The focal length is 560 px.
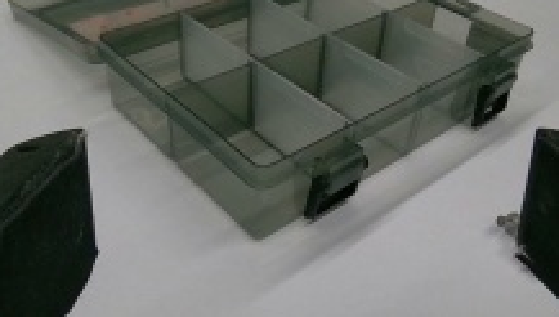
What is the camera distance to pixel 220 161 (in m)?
0.22

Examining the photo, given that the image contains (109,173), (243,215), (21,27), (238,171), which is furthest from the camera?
(21,27)

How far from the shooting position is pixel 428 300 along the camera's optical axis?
0.21 m

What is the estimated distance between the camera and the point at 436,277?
0.729 feet

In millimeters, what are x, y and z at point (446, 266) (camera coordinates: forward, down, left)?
(226, 44, -68)

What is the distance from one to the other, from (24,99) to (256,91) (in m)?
0.13

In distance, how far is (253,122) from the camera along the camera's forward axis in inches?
11.20

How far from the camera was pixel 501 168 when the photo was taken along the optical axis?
0.28m

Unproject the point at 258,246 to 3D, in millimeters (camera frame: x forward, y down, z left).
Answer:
(229, 36, 9)

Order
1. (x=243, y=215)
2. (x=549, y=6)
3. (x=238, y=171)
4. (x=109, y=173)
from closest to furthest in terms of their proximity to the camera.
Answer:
(x=238, y=171), (x=243, y=215), (x=109, y=173), (x=549, y=6)

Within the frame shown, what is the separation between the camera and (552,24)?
1.348 ft

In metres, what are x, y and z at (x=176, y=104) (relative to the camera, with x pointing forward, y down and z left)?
(0.234, -0.023, 0.043)

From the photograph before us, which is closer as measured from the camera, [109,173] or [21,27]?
[109,173]

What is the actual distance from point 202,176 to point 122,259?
0.170 feet

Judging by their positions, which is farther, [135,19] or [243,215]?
[135,19]

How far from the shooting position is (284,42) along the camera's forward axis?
31.9 centimetres

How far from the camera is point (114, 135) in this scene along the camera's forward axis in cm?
28.1

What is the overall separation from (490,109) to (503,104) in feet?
0.04

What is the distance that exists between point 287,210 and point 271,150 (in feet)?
0.18

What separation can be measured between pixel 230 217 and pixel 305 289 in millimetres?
48

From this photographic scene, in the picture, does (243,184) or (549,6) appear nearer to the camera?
(243,184)

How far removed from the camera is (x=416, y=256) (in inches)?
9.06

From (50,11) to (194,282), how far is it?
9.72 inches
